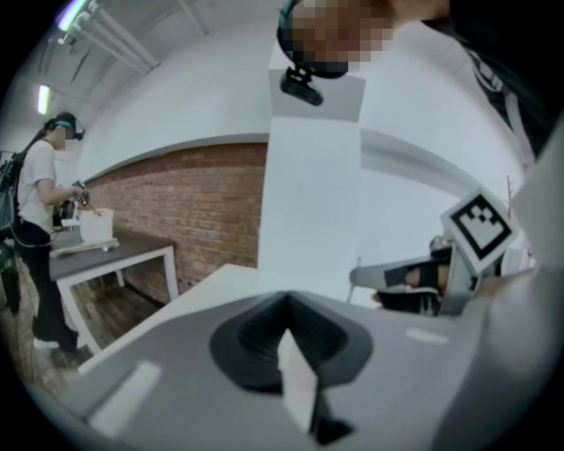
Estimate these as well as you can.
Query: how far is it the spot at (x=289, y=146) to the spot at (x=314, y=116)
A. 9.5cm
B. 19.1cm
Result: B
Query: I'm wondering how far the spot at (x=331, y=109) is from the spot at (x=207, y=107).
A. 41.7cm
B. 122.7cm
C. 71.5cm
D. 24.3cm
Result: C
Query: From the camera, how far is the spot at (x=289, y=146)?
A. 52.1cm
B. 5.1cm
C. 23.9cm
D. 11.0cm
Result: A
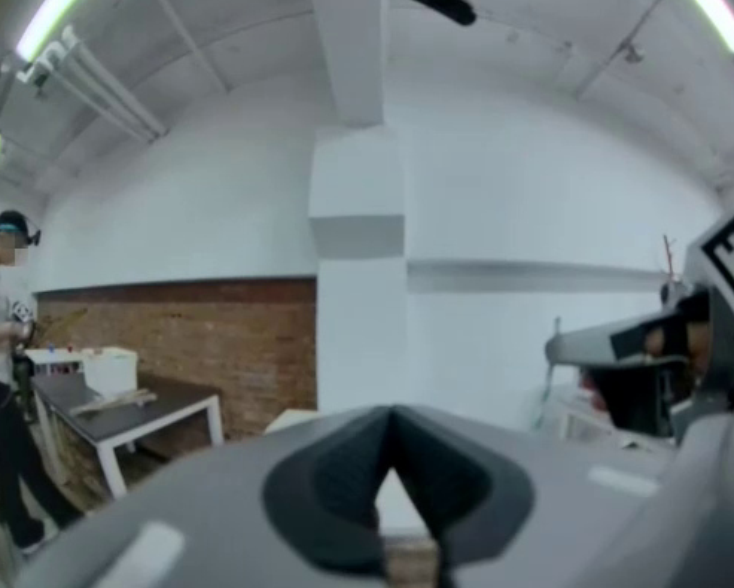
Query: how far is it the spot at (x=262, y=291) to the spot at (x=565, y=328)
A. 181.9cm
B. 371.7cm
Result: A
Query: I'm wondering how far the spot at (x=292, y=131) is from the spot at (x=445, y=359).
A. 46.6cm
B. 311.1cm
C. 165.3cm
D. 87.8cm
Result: C
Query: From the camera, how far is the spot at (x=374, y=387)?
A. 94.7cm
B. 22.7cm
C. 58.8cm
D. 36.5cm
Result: A
